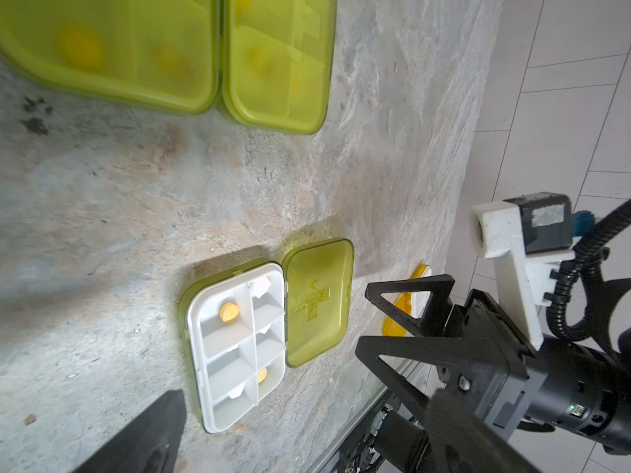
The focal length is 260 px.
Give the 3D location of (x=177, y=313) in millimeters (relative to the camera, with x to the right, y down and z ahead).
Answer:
(-73, 38, 135)

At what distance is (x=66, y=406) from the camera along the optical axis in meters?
0.105

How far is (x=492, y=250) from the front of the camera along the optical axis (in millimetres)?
184

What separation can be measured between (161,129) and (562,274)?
10.19 inches

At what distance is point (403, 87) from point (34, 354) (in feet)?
1.007

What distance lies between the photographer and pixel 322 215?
0.209 metres

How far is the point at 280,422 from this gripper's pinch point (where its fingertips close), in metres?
0.169

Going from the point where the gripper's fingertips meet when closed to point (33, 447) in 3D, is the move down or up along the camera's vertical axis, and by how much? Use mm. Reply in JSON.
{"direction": "down", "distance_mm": 25}

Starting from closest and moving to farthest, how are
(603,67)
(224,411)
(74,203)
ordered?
(74,203) → (224,411) → (603,67)

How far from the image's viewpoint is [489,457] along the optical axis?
65mm

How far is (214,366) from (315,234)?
0.110 metres

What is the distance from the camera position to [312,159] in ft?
0.615

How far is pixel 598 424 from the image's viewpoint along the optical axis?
183mm

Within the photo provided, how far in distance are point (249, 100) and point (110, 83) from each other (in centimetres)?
5.2

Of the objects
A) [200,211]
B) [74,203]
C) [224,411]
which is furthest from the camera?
[224,411]

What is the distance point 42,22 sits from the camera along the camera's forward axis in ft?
0.233

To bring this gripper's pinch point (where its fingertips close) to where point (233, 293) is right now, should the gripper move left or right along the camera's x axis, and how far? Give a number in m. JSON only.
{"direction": "left", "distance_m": 0.042}

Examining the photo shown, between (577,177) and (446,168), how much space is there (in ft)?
0.763

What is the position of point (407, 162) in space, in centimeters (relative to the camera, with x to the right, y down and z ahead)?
(10.3, -7.7, 30.5)

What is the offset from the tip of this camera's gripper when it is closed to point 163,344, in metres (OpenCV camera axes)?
(-0.076, -0.002, 0.039)

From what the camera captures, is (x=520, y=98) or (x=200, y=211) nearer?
(x=200, y=211)

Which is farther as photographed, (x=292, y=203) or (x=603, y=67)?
(x=603, y=67)

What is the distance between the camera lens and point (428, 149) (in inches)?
13.43

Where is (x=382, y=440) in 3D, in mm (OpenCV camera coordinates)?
(96, 277, 374)

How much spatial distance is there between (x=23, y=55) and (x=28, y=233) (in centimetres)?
5.2

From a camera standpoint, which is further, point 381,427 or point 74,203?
point 381,427

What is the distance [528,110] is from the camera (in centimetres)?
48.2
